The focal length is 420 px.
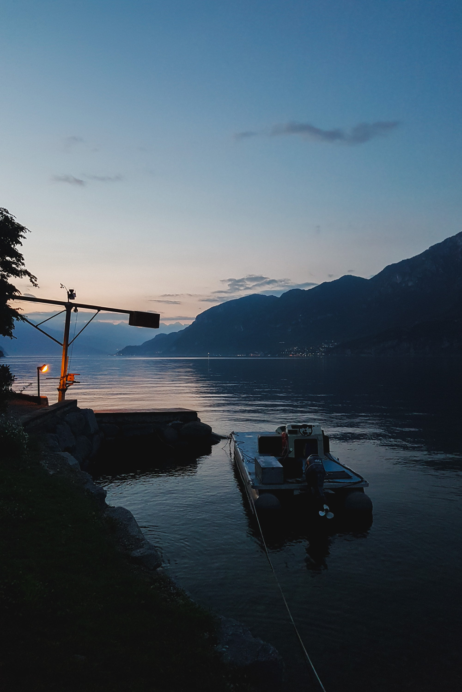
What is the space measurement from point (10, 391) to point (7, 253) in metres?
10.6

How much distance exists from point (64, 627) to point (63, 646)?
578 millimetres

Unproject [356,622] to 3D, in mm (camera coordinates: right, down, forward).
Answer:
(3638, 7989, 12242)

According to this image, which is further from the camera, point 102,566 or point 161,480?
point 161,480

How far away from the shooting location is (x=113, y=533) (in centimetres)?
1393

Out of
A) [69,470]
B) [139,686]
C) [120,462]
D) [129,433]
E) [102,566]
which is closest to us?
[139,686]

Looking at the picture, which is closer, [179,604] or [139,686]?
[139,686]

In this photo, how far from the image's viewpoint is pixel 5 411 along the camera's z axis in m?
25.8

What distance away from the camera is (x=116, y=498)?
79.4 ft

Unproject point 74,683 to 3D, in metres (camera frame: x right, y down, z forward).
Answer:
(-2.35, 5.07, 6.35)

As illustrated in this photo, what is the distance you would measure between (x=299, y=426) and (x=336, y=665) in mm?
15006

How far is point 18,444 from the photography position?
18.8m

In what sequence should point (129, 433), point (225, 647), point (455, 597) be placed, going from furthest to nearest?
point (129, 433) > point (455, 597) > point (225, 647)

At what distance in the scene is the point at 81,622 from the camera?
26.0 feet

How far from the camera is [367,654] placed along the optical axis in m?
10.8

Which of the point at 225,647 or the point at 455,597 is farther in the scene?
the point at 455,597

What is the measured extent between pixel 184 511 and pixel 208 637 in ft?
43.9

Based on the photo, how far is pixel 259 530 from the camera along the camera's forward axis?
63.1 ft

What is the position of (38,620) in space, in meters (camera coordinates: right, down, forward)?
(-3.47, 4.95, 7.63)

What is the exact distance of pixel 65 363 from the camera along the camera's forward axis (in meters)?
35.8

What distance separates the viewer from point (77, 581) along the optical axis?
31.1 feet

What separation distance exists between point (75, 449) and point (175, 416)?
13459 mm

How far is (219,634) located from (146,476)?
2133 cm
